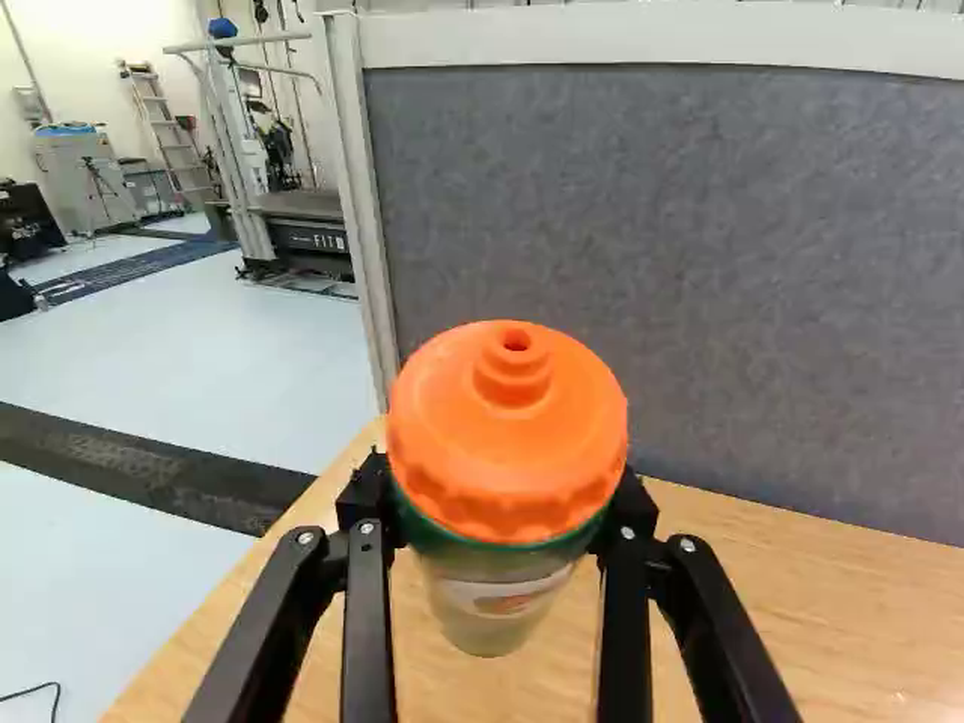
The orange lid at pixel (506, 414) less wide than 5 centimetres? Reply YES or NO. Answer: NO
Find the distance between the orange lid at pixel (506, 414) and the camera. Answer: approx. 9 centimetres
